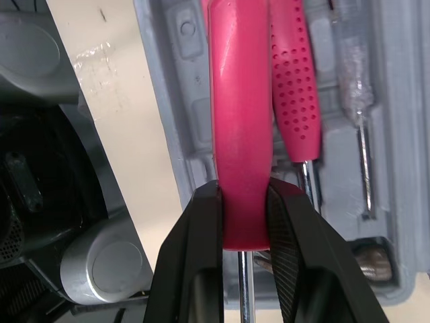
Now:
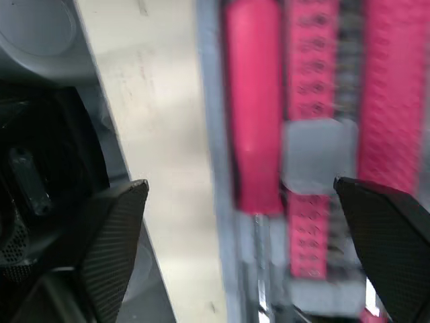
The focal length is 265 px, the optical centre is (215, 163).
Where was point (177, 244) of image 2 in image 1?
[151, 211]
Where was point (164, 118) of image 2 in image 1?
[128, 98]
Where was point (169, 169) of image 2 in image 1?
[137, 142]
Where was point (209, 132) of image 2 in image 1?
[160, 98]
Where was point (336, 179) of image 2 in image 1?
hidden
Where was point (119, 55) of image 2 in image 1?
[88, 53]
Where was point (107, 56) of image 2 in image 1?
[79, 56]
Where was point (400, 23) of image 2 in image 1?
out of view
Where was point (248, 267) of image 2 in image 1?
hidden
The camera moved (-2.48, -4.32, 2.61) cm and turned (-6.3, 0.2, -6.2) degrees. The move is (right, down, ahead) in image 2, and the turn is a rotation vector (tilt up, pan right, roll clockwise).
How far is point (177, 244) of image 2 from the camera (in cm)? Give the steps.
Match in image 1: (151, 211)
Lens distortion: small
With the camera's turn undone = (151, 211) rotated by (6.3, -0.2, 6.2) degrees = (148, 174)
Parallax in y = 174 − 244 = -70 px
Pixels from centre = 174 − 163 = 11 px
Depth = (focal length × move down − pixels from centre × move ahead) ÷ parallax = (265 × (-4.32) − 11 × 2.61) ÷ (-70) = (-1144.8 − 28.71) ÷ (-70) = -1173.51 ÷ (-70) = 16.8 cm
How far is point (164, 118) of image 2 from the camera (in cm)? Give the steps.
Match in image 1: (128, 98)
Lens distortion: small
With the camera's turn undone = (128, 98) rotated by (6.3, -0.2, 6.2) degrees = (133, 57)
Parallax in y = 57 − 118 = -61 px
Pixels from centre = 57 − 163 = -106 px
Depth = (focal length × move down − pixels from centre × move ahead) ÷ parallax = (265 × (-4.32) − (-106) × 2.61) ÷ (-61) = (-1144.8 − (-276.66)) ÷ (-61) = -868.14 ÷ (-61) = 14.2 cm
